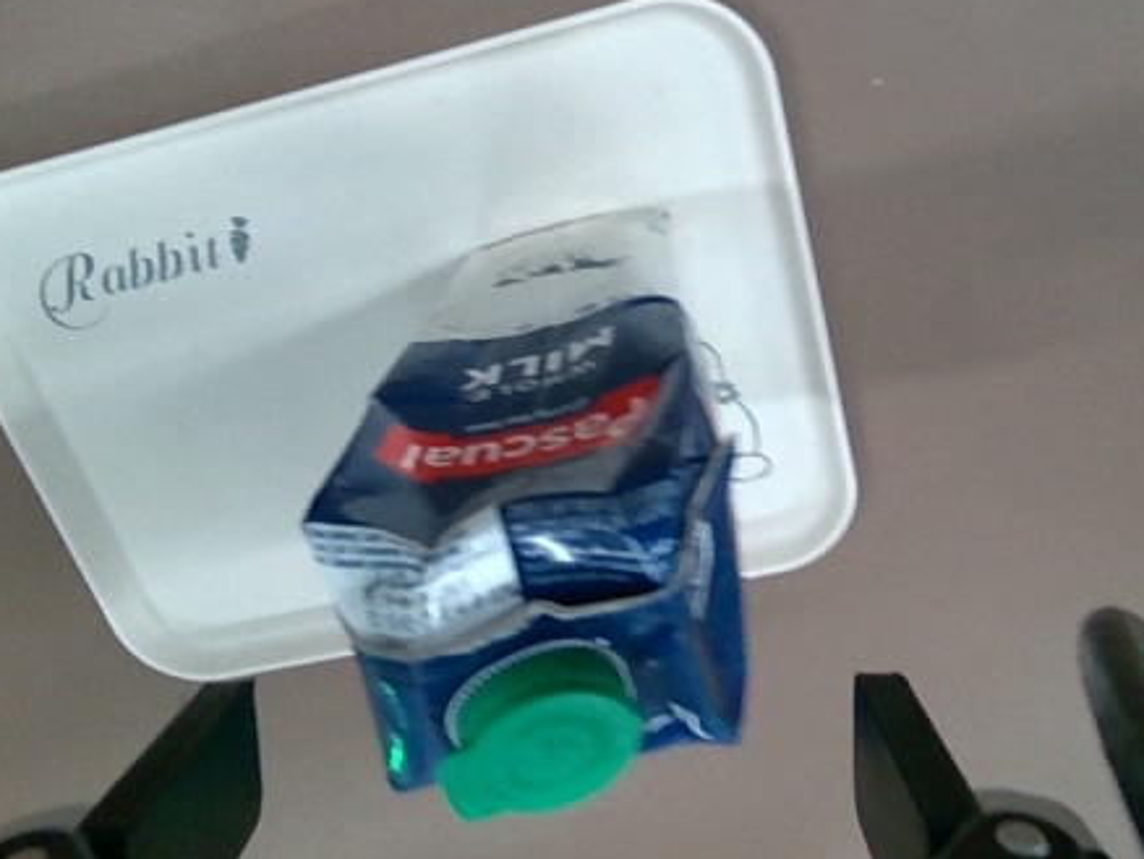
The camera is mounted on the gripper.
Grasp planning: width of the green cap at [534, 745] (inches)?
1.4 in

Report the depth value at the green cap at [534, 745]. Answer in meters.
0.163 m

